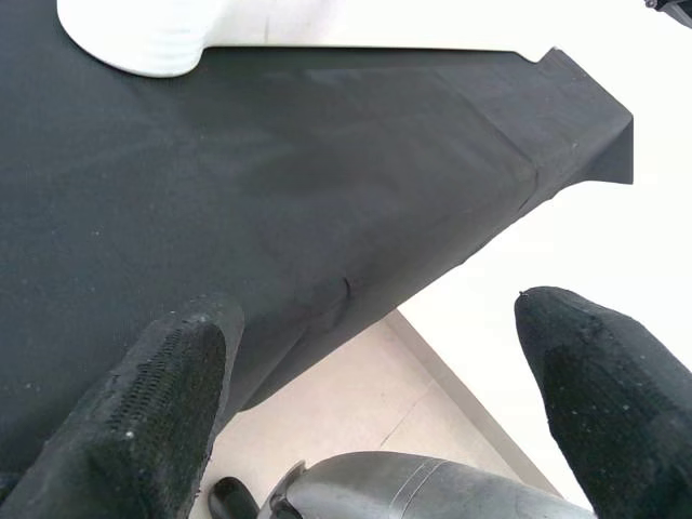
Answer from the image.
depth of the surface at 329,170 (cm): 25
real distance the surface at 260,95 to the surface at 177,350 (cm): 21
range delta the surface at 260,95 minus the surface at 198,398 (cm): 17
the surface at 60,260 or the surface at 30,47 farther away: surface at 30,47
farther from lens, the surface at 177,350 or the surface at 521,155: surface at 521,155
